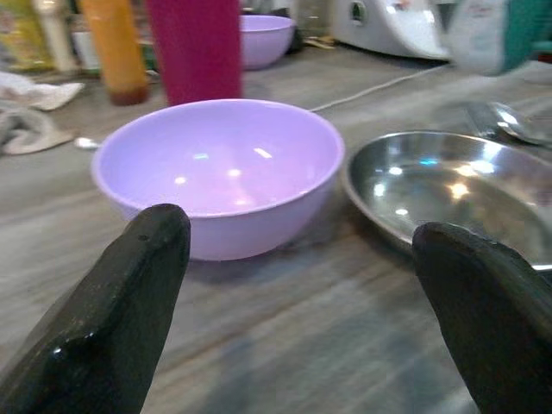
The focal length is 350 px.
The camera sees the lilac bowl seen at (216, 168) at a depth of 250 mm.
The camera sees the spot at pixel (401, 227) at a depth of 224 mm.
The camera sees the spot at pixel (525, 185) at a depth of 245 mm.
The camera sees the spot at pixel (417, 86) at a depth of 465 mm.
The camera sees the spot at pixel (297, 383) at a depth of 149 mm.
